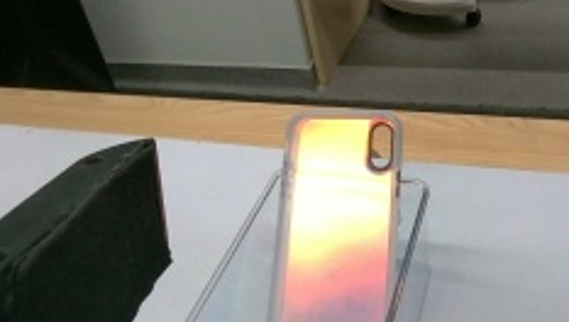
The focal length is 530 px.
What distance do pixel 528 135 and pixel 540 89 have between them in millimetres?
1173

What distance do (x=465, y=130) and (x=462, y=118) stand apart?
18 millimetres

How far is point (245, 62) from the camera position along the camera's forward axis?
5.817 ft

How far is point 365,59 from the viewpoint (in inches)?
71.38

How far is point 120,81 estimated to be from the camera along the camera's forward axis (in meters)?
1.980

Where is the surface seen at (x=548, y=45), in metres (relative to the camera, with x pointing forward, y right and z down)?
(1.645, 0.879, -0.386)

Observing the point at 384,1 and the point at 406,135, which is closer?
the point at 406,135

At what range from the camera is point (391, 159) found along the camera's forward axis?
311mm

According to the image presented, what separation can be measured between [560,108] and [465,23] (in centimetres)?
61.2

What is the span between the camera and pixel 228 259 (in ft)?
0.972

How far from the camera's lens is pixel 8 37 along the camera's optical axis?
1576 mm

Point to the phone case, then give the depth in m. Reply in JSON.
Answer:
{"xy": [338, 235], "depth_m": 0.316}

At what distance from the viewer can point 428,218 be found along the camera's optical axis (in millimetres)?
380

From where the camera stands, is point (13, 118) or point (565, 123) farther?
point (13, 118)

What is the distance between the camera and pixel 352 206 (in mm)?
316

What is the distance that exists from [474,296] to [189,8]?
1551 millimetres

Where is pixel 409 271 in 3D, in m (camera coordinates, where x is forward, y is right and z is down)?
(0.267, 0.064, 0.056)

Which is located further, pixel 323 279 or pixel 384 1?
pixel 384 1
